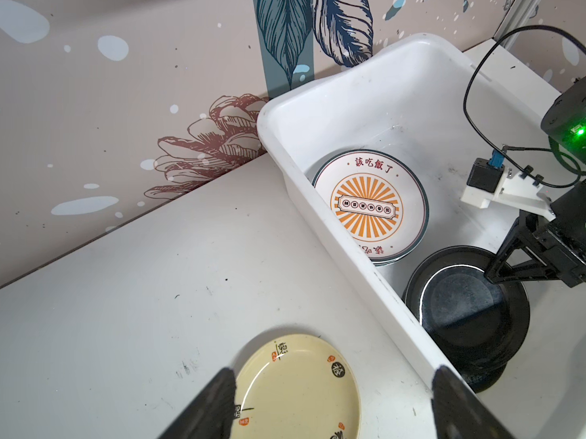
**Question:** Could you work out the full three-part move from my fingertips to the pale yellow plate at <295, 423>?
**Answer:** 4 cm left, then 25 cm down, then 13 cm forward

**Question:** Going 10 cm along the direction the fingers point: short of the black plate at <473, 314> still? Reply YES or NO.
**Answer:** YES

**Question:** How far across, left or right, is the black plate at <473, 314> from the jaws?
**Answer:** 19 cm right

